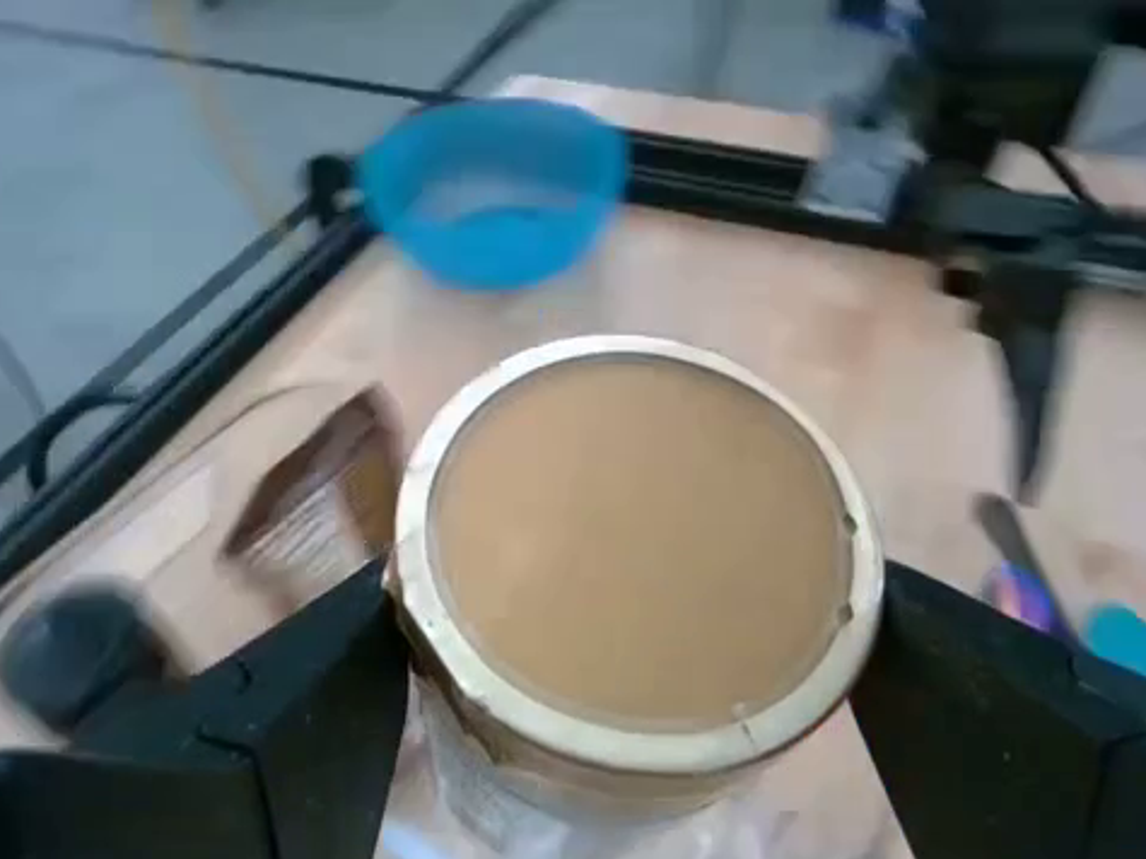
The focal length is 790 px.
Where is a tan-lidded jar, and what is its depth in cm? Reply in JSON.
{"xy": [638, 553], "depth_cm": 9.1}
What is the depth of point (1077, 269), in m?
0.242
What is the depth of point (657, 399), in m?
0.101
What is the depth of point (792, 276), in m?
0.513
